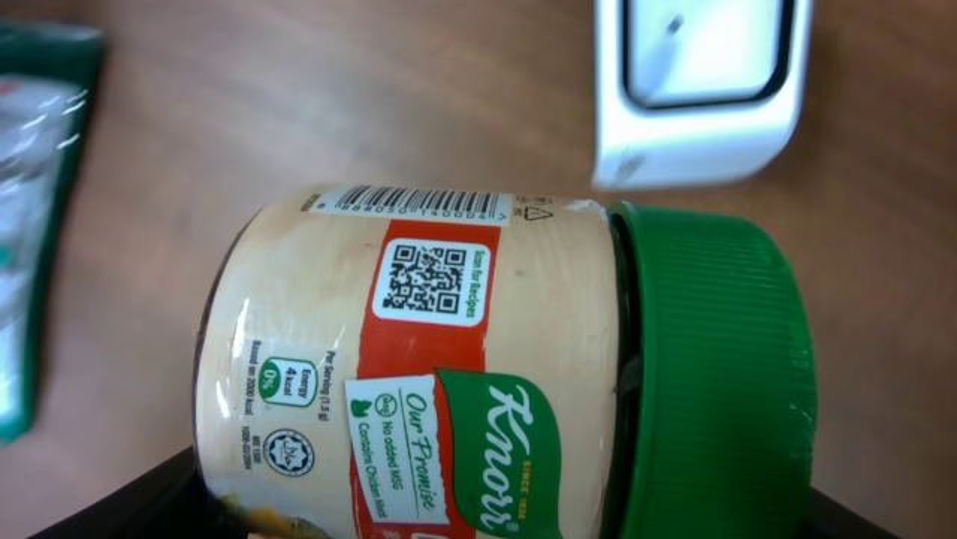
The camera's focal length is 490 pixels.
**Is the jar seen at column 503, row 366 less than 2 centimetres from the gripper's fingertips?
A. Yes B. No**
B. No

